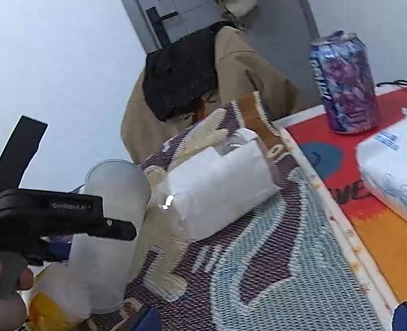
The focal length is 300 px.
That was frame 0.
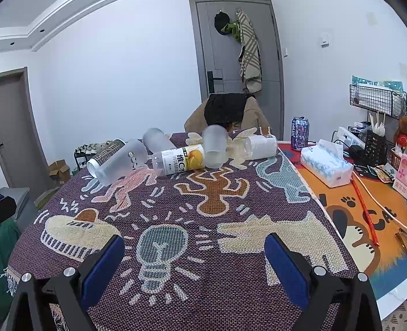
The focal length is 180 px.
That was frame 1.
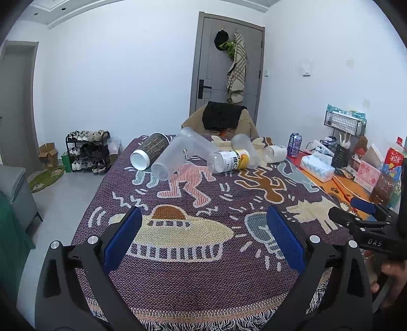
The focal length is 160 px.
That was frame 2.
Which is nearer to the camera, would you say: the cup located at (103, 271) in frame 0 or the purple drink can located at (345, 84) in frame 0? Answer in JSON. {"estimate": "cup"}
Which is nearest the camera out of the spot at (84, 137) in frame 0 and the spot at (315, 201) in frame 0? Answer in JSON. {"estimate": "spot at (315, 201) in frame 0"}
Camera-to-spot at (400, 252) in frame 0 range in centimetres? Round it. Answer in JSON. {"estimate_cm": 16}
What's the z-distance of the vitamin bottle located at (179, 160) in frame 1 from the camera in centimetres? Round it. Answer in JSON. {"estimate_cm": 42}
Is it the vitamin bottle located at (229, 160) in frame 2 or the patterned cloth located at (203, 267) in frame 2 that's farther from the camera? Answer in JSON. {"estimate": "vitamin bottle"}
